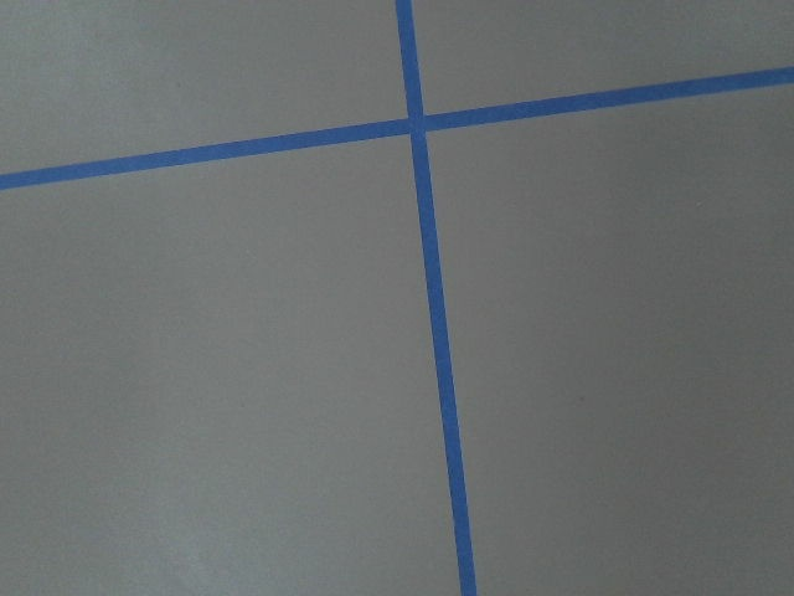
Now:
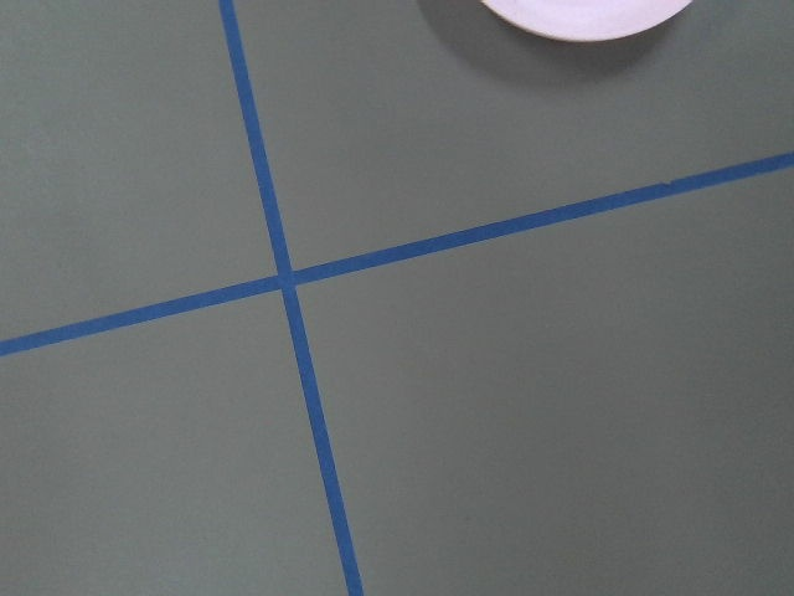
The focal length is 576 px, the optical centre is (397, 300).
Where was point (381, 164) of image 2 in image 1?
out of view
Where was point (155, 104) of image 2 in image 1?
out of view
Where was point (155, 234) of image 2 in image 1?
out of view
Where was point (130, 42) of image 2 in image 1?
out of view
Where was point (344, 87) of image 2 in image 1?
out of view
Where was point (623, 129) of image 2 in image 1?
out of view
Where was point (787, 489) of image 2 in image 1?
out of view
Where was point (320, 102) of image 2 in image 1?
out of view
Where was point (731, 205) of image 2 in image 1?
out of view
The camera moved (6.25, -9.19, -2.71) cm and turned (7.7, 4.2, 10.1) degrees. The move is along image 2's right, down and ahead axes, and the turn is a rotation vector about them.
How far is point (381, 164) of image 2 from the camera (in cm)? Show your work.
Match in image 1: out of view, so can't triangulate
Depth by eye ≈ 38.7 cm
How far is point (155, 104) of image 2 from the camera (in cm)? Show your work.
Match in image 1: out of view, so can't triangulate
Depth by eye ≈ 39.1 cm
